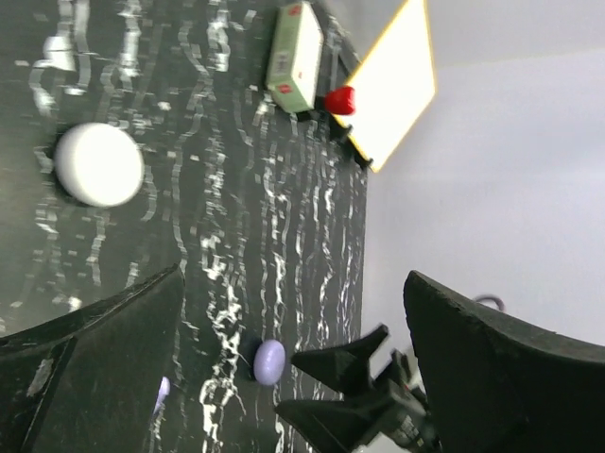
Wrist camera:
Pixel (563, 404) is 22.7 cm above the table.
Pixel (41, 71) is 0.0 cm above the table.
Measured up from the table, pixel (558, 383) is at 22.6 cm.
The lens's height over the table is 21.0 cm.
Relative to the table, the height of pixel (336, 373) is 7.1 cm.
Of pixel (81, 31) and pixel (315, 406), pixel (315, 406) is higher.
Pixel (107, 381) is 13.2 cm above the table.
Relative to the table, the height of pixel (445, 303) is 20.5 cm.
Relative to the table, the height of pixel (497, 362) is 21.7 cm.
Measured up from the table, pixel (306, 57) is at 3.6 cm.
